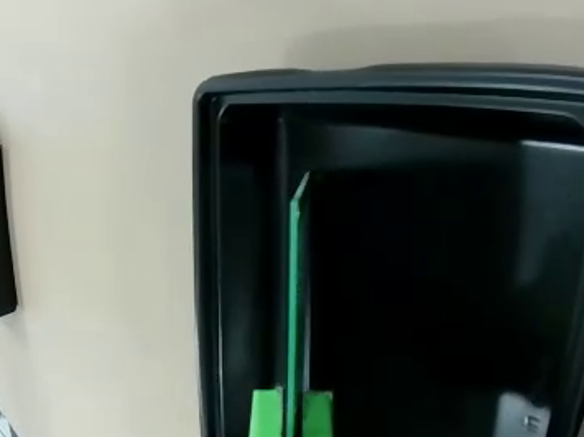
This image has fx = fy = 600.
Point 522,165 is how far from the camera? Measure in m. It's 0.14 meters away.
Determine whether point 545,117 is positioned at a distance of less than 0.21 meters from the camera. yes
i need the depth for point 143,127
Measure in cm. Estimated at 29 centimeters.
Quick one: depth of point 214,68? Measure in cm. Close to 24 centimeters.
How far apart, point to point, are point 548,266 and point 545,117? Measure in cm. The distance is about 4 centimeters.
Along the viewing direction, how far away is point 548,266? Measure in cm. Roughly 14 centimeters.
